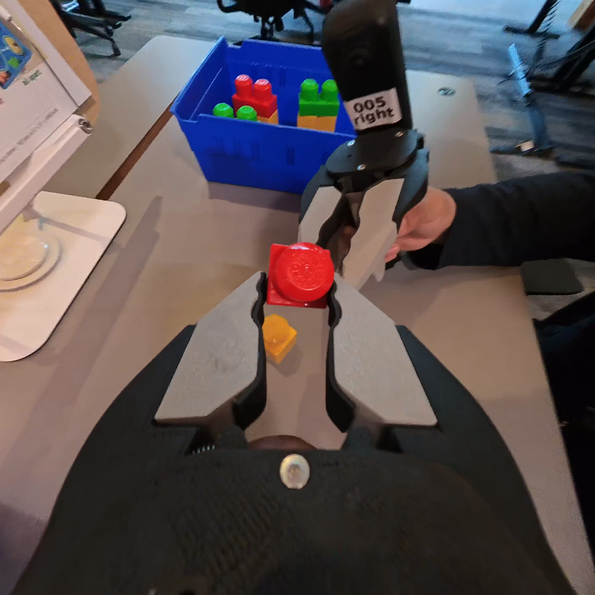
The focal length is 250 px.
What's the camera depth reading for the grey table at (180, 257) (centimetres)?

32.1 centimetres.

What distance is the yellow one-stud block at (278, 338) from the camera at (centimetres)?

22.2 centimetres.

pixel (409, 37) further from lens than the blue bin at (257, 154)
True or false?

True.

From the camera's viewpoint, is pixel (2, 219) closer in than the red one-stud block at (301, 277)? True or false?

False.

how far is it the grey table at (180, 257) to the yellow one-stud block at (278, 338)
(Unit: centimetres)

18.8 centimetres.

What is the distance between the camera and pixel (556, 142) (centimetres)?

179.1 centimetres.

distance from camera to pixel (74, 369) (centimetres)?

25.5 centimetres.

